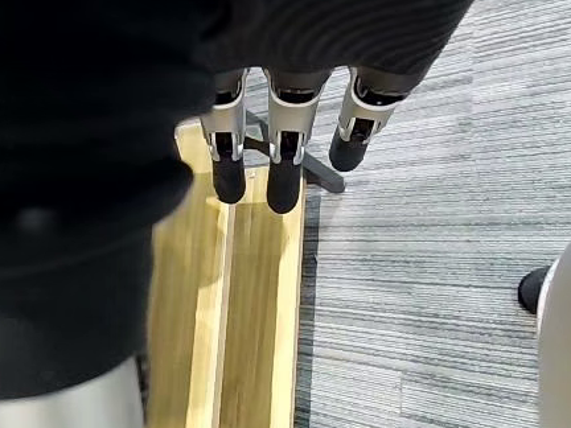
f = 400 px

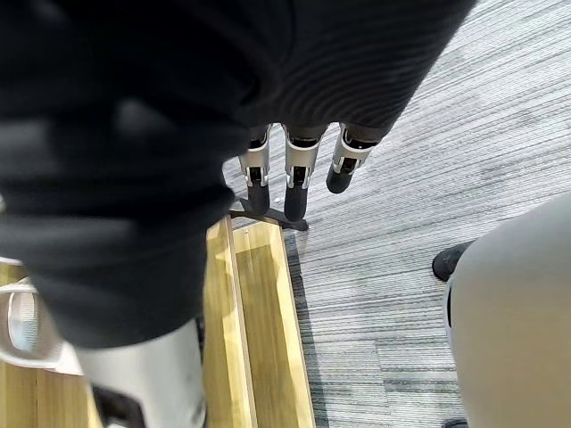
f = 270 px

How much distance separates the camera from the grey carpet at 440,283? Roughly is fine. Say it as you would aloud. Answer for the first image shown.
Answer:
fifty-six centimetres
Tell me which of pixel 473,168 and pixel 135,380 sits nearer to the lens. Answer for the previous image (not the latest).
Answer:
pixel 135,380
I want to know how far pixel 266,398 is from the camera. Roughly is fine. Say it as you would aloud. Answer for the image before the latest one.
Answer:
fifty-five centimetres
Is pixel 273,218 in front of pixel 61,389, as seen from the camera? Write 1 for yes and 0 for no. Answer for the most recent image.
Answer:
0
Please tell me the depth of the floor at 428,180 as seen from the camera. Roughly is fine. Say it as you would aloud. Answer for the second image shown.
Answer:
fifty-three centimetres
